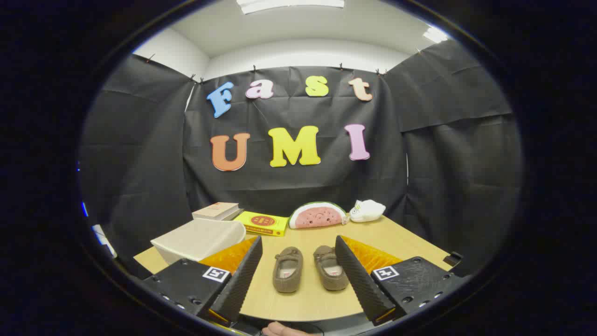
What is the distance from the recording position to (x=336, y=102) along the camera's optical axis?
111.4cm

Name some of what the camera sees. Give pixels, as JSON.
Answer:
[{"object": "table", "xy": [299, 304]}]

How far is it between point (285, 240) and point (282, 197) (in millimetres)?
472

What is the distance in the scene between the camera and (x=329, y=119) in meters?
1.099

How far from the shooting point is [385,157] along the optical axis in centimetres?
107.2

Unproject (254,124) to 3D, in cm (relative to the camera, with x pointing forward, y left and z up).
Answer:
(108.9, 37.7, 41.8)

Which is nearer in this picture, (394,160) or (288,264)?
(288,264)

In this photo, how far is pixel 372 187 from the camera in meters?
1.064

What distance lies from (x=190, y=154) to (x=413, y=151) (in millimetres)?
1894

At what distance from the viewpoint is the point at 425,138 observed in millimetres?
847

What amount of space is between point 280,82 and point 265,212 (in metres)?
1.261

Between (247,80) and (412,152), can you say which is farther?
(247,80)

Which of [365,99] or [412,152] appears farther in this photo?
[365,99]

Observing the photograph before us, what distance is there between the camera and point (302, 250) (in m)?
0.510

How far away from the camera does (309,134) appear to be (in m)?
1.084

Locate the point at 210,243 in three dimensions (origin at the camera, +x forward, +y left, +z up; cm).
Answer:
(27.2, 22.7, -20.4)

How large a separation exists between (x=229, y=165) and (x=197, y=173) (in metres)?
0.318

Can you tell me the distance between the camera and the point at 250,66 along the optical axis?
1121 mm
